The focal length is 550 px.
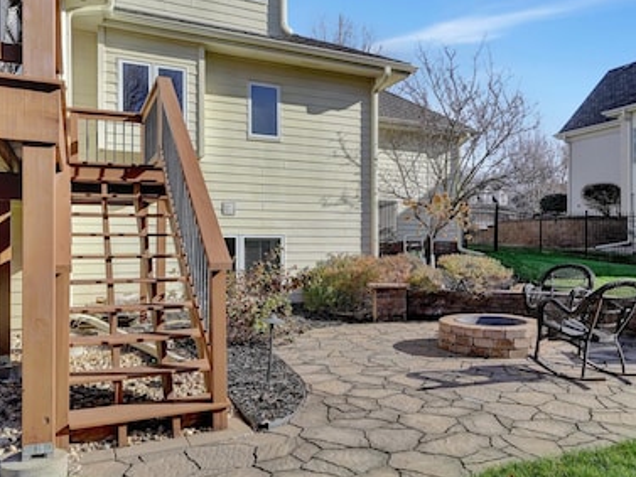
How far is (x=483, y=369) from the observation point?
5.53 meters

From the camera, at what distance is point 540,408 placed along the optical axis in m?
4.31

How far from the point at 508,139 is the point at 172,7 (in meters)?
8.07

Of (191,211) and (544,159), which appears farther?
(544,159)

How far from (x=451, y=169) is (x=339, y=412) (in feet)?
33.0

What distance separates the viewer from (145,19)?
8.88 metres

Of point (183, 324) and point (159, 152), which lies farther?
point (183, 324)

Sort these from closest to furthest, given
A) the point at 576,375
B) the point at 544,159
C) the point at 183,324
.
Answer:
the point at 576,375
the point at 183,324
the point at 544,159

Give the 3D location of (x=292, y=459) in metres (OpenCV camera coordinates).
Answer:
(-0.15, 1.42, 3.53)

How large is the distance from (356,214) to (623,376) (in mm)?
6541

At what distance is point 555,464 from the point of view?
319cm

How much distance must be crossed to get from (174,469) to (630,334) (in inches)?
238

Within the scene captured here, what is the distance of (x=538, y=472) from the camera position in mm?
3090

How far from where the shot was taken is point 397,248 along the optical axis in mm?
14257

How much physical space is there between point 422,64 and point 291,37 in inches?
180

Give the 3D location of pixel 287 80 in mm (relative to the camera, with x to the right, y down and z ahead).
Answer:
(-532, -2933, 10303)

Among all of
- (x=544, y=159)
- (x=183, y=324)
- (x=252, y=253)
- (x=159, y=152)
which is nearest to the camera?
(x=159, y=152)

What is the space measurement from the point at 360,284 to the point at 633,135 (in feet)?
48.9

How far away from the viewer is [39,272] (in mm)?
3332

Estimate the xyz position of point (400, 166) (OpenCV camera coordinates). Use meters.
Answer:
(2.17, -1.87, 14.10)

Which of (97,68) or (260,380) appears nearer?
(260,380)

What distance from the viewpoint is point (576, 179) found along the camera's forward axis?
2219 centimetres

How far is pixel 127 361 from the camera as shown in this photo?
6.18m
